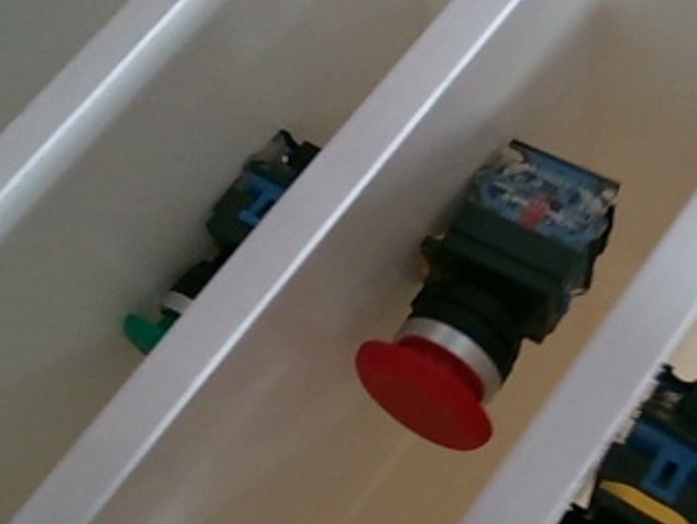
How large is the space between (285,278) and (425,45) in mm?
58

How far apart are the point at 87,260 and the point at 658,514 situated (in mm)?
156

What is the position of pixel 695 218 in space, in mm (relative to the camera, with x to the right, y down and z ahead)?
(63, -8, 153)

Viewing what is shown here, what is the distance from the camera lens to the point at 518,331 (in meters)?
0.204

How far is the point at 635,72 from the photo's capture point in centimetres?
23.2

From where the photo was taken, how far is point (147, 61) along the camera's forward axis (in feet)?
0.695

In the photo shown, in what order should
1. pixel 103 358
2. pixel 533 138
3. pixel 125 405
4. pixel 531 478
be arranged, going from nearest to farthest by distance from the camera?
1. pixel 531 478
2. pixel 125 405
3. pixel 533 138
4. pixel 103 358

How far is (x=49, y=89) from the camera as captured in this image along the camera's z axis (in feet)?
0.673

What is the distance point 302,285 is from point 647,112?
12.4 centimetres

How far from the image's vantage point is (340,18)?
10.14 inches

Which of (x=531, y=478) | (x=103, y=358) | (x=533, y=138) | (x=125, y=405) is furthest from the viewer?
(x=103, y=358)

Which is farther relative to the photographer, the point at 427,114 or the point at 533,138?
the point at 533,138

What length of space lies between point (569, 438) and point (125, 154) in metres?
0.135

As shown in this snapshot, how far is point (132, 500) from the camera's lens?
0.161m

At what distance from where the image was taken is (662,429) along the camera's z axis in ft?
0.662

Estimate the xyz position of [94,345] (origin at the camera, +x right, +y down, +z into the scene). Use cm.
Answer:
(-7.1, 2.4, 24.6)

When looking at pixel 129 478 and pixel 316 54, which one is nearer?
pixel 129 478

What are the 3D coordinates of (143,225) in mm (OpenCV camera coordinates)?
(-56, -10, 239)

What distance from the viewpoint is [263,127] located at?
0.258 metres

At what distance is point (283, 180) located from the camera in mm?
258

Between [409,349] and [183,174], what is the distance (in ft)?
0.281

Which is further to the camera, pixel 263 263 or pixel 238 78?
pixel 238 78
